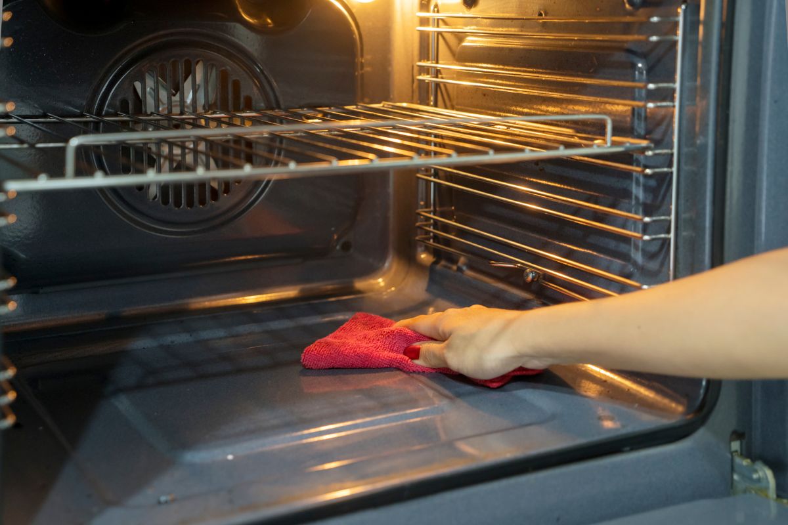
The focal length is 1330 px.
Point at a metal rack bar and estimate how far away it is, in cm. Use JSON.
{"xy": [675, 149], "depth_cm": 115.9}
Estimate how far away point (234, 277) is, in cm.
146.4
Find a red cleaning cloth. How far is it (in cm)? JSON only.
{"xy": [379, 348], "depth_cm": 129.1}
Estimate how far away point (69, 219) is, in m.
1.354
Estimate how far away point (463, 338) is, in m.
1.216
